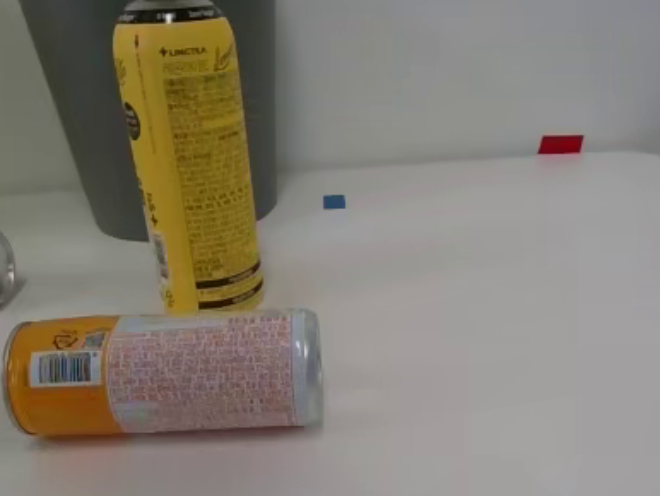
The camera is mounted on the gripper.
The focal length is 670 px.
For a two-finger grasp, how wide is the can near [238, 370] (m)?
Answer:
0.050m
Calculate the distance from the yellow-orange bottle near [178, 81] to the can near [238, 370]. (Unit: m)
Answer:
0.155m
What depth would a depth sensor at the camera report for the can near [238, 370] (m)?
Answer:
0.276m
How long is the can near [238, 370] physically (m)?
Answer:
0.133m
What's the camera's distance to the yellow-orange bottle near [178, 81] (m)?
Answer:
0.330m
